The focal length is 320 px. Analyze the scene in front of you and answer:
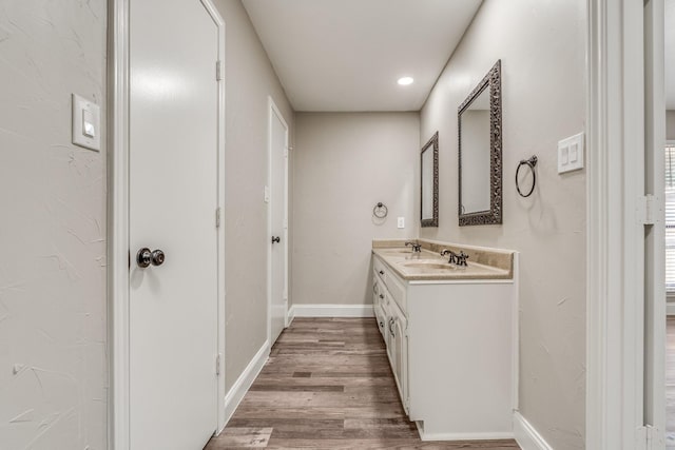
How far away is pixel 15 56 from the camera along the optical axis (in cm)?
64

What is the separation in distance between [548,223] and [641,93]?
1.68 ft

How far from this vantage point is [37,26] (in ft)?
2.25

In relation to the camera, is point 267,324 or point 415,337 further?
point 267,324

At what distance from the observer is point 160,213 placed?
1.13 m

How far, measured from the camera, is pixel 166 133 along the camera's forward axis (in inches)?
45.9

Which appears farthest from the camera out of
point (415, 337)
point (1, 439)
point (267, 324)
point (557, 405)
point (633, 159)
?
point (267, 324)

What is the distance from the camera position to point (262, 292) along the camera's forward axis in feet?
7.95

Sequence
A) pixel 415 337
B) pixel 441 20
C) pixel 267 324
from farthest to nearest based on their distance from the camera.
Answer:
pixel 267 324 → pixel 441 20 → pixel 415 337

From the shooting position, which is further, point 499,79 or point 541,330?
point 499,79

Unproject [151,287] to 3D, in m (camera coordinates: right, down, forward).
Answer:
(-0.63, 0.21, 1.10)

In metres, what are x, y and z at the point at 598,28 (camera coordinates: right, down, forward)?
(0.83, -0.62, 1.03)

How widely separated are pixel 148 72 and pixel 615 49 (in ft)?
4.89

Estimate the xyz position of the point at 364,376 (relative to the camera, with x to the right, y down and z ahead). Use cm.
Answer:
(18, 103, 219)

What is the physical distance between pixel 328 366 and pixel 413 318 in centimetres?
106

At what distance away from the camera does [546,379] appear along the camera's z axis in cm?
133

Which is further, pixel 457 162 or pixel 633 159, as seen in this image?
pixel 457 162

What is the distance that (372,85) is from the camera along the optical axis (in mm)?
3061

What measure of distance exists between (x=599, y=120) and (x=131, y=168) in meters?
1.46

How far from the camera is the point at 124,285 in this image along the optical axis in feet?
3.13

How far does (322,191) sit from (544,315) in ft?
8.92

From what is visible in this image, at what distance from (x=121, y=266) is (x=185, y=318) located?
1.49ft

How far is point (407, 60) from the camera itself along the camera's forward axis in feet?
8.52
